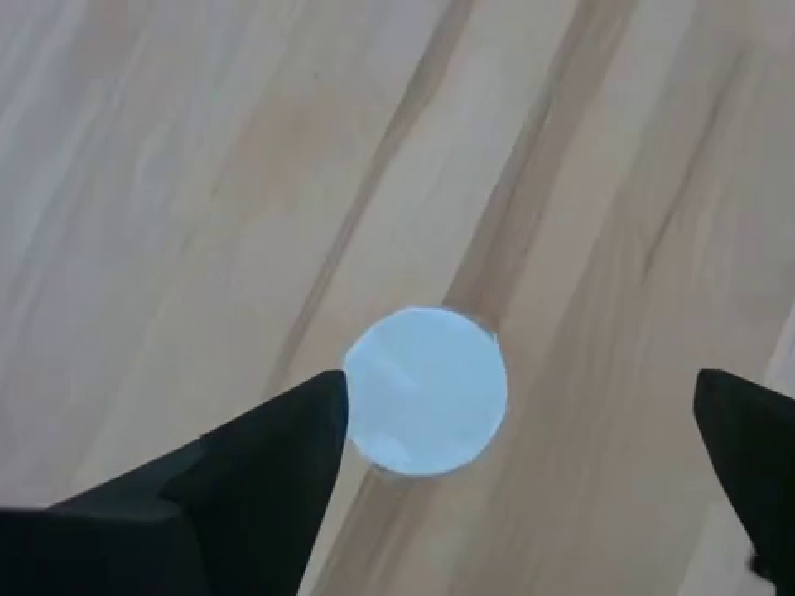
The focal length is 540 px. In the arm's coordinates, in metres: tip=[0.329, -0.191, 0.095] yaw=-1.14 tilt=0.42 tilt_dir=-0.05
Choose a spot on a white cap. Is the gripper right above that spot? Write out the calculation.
White cap: at (424, 393)
Spot straight below the gripper: (487, 376)
Offset right in the picture ≈ -0.017 m
Offset up in the picture ≈ -0.004 m
Picture right, in the arm's axes = (cos(yaw), sin(yaw)) = (cos(-1.14), sin(-1.14)) = (0.418, -0.909)
Picture up, in the arm's axes = (-sin(yaw), cos(yaw)) = (0.909, 0.418)
Move = offset right × picture right + offset up × picture up = -0.017 × (0.418, -0.909) + (-0.004) × (0.909, 0.418) = (-0.011, 0.014) m
New position = tip + move = (0.329, -0.191) + (-0.011, 0.014) = (0.318, -0.177) m
Length of the move = √((-0.011)² + 0.014²) = 0.018 m
Lined up (within 0.02 m)? 0.018 < 0.02, so yes
